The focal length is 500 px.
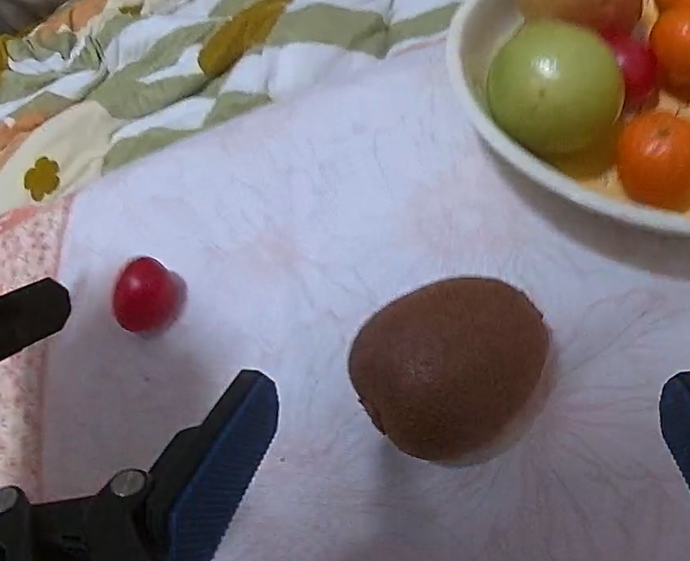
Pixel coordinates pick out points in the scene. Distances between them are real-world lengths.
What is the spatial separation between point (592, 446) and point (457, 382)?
0.185 ft

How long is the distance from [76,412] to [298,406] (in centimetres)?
13.2

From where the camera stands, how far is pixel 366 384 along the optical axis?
14.9 cm

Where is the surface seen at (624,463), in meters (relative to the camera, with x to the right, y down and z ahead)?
(0.088, 0.063, 0.137)

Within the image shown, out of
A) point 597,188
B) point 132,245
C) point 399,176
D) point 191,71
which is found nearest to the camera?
point 597,188

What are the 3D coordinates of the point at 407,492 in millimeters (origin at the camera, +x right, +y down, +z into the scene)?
(18, 73, 160)

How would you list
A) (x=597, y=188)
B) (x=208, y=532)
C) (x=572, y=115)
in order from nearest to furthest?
(x=208, y=532)
(x=572, y=115)
(x=597, y=188)

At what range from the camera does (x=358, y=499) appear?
165 mm

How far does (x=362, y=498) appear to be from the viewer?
0.165 metres

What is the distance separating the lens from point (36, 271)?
0.288m

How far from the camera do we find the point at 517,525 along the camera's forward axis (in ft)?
0.468

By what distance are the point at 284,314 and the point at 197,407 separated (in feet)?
0.186

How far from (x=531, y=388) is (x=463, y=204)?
0.088 m

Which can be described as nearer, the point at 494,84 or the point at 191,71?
the point at 494,84

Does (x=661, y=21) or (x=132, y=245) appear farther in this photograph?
(x=132, y=245)

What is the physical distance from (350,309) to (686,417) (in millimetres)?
134

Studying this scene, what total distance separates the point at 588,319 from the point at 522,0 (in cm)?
14.7

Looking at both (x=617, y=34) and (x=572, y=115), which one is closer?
(x=572, y=115)

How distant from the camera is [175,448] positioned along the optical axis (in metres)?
0.089

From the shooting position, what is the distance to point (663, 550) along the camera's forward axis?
0.120 metres

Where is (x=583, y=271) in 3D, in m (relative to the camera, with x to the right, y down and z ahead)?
(0.088, -0.003, 0.171)

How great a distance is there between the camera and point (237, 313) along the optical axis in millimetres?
217

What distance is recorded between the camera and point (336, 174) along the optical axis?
23.2cm
